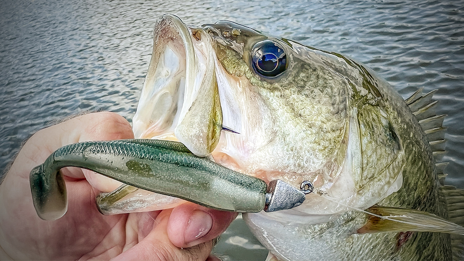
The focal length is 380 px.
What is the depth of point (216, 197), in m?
0.170
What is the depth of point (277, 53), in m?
0.222
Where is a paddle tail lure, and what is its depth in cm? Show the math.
Pixel: (159, 178)
Edge pixels: (36, 166), (308, 192)
Size in the image = √((308 − 36)² + (192 − 166)²) = 273 px
Actual size ≈ 12.0 cm
Distance from the camera = focal length × actual size ÷ size in the image = 380 × 12.0 ÷ 273 = 16.7 cm
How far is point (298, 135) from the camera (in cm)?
21.5
